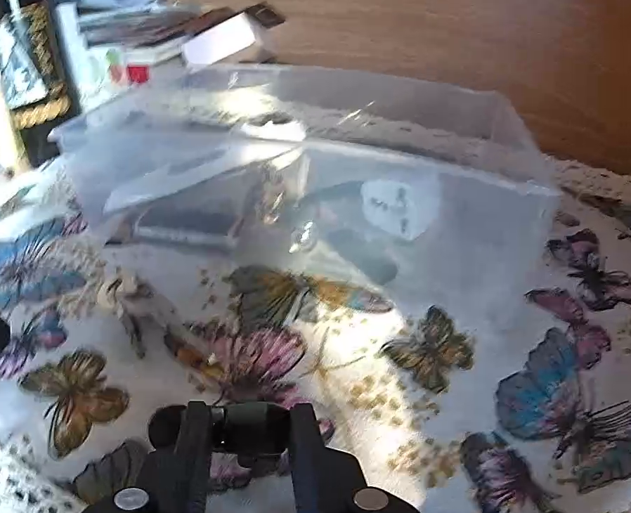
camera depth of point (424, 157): 0.350 meters
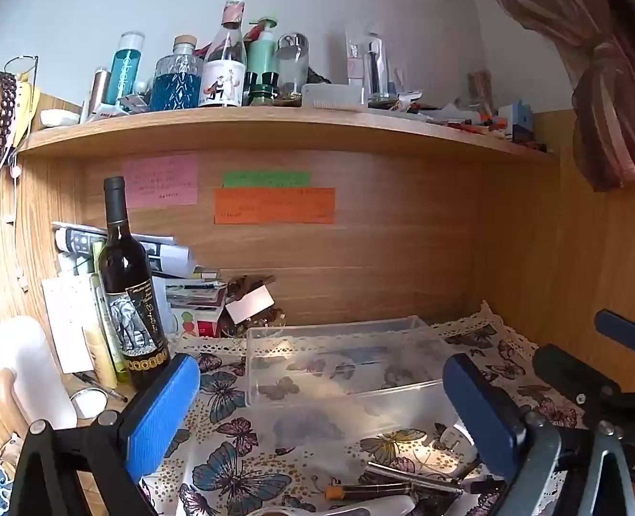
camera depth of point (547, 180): 0.355 meters
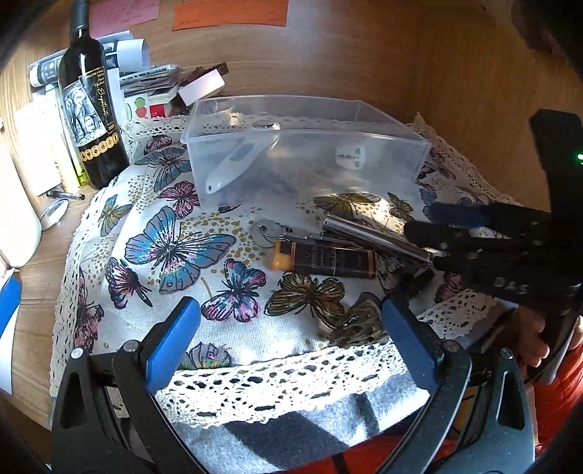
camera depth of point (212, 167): 0.170 meters
